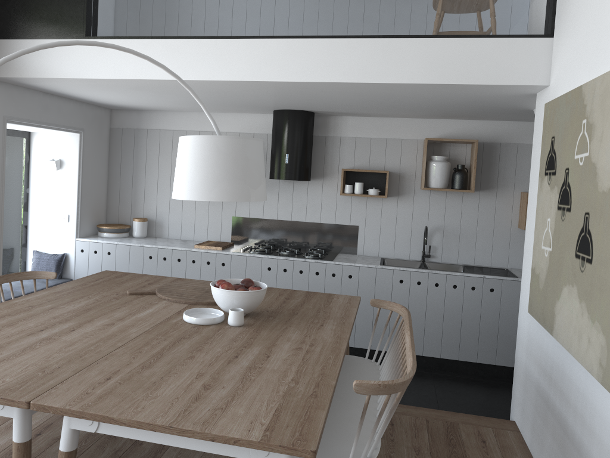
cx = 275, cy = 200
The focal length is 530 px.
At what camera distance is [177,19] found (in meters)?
3.78

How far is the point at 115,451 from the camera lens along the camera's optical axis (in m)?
2.82

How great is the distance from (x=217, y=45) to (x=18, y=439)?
2.69 meters

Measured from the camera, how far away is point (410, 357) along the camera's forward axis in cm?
217

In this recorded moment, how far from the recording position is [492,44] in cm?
325

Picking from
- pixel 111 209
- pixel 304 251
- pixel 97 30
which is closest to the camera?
pixel 97 30

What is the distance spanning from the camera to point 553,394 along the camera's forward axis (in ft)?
8.92

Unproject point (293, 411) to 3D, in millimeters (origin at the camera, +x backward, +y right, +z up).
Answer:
(-1735, 66, -695)

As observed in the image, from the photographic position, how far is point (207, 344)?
2358mm

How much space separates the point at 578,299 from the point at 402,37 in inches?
74.4

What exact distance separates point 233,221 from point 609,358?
408cm

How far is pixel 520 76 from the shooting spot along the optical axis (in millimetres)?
3218

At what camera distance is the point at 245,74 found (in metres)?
3.60

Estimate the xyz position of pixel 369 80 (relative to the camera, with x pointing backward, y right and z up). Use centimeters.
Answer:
(-342, 61, 78)

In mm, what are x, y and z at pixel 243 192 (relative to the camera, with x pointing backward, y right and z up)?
(-2336, -139, 35)

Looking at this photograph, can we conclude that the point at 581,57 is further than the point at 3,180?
No

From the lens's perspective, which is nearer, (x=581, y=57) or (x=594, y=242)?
(x=594, y=242)

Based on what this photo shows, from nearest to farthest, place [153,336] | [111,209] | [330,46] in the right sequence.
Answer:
[153,336]
[330,46]
[111,209]

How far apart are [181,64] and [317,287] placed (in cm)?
238

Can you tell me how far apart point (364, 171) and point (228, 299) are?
107 inches

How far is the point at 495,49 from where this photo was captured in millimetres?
3244

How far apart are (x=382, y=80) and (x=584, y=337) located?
1.90m

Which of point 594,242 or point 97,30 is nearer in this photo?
point 594,242
